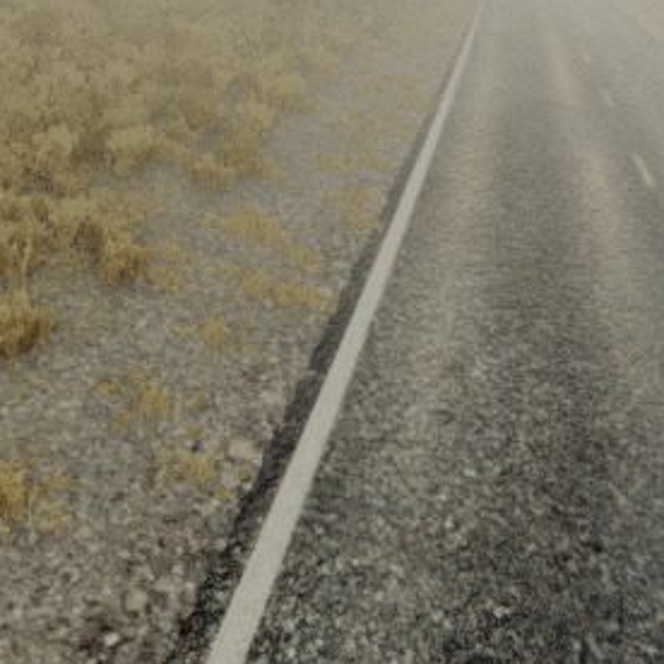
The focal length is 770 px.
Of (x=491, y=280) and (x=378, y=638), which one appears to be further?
(x=491, y=280)

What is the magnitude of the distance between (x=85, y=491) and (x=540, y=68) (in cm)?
1789

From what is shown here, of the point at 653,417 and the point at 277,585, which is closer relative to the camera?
the point at 277,585

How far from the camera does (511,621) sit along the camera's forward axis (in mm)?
4557

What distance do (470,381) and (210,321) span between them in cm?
216

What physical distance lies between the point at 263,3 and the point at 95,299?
12224 millimetres

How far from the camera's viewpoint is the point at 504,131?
1314 cm

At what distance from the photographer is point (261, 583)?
4362 mm

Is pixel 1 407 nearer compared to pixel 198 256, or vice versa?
pixel 1 407

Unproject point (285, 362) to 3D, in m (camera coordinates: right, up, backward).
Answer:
(-0.37, -0.19, -6.22)

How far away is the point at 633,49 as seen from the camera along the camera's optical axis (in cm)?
2898

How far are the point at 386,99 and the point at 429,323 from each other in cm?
778

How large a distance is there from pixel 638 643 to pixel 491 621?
2.80 feet

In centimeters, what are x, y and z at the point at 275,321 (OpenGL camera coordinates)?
(-49, 14, -668)

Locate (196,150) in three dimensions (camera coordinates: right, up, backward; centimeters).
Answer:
(-168, 227, -923)

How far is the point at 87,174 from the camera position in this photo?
25.9 feet

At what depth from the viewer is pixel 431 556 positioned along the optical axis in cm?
479

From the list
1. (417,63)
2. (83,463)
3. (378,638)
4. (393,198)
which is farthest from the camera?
(417,63)

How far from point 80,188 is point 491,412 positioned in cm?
444

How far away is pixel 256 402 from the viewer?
5.71 meters

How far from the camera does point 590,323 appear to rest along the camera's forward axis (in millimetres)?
7755

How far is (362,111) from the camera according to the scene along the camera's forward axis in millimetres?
12326

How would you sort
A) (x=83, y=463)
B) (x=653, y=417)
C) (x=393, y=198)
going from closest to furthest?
(x=83, y=463), (x=653, y=417), (x=393, y=198)
